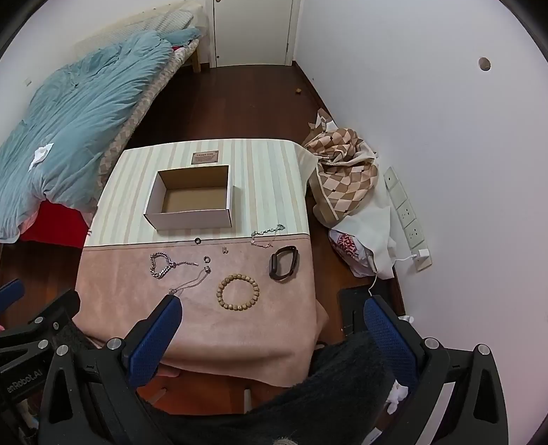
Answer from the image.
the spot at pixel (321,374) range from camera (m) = 0.306
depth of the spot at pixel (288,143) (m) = 0.616
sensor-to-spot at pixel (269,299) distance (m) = 0.392
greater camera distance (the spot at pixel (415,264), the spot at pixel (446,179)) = spot at pixel (415,264)
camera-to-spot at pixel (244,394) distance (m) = 0.611
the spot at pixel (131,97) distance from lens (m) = 0.653
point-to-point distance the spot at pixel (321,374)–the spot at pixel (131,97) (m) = 1.102
